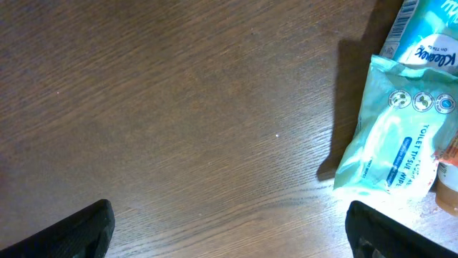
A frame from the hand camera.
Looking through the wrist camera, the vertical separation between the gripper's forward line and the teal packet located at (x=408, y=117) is 8 mm up.
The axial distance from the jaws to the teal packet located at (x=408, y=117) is 86 mm.
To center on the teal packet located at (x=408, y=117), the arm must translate right.
